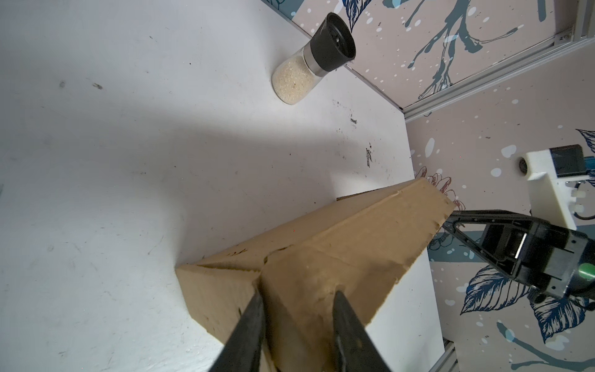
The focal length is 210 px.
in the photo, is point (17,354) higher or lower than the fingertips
lower
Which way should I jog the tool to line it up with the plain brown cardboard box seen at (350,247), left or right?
right
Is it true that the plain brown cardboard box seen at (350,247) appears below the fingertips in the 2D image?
no
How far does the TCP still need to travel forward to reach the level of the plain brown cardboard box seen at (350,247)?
37 millimeters
